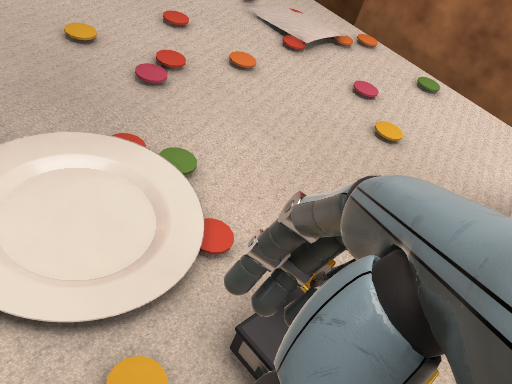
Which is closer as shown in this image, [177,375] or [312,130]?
[177,375]

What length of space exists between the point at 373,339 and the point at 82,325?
37.9cm

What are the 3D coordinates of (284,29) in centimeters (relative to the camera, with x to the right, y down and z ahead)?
(5.9, -33.9, 99.1)

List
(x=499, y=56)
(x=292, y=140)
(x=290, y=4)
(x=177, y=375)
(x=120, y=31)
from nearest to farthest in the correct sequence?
(x=177, y=375), (x=292, y=140), (x=120, y=31), (x=499, y=56), (x=290, y=4)

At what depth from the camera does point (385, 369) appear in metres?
0.100

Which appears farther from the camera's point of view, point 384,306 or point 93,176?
point 93,176

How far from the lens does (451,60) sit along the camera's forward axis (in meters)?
1.086

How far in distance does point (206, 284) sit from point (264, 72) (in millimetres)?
486

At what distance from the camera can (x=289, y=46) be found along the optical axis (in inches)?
37.27

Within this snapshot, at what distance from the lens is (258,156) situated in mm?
671

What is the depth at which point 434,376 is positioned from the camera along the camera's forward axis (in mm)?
364

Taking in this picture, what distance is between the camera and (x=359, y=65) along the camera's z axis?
99.3cm

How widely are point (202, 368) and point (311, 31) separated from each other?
0.774 m

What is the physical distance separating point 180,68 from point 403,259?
73.5 centimetres

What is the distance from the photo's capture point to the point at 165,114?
0.684 m

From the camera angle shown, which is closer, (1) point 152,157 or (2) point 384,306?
(2) point 384,306

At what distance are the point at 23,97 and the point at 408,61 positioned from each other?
81.6 cm

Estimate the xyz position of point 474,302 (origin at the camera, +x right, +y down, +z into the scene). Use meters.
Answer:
(0.035, 0.018, 0.076)

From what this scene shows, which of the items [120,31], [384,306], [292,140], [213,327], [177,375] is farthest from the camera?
[120,31]

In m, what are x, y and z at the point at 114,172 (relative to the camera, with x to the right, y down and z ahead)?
(-0.167, -0.023, 0.560)

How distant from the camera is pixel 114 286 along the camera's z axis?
441 millimetres

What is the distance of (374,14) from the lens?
46.57 inches

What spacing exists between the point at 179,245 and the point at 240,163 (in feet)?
0.622
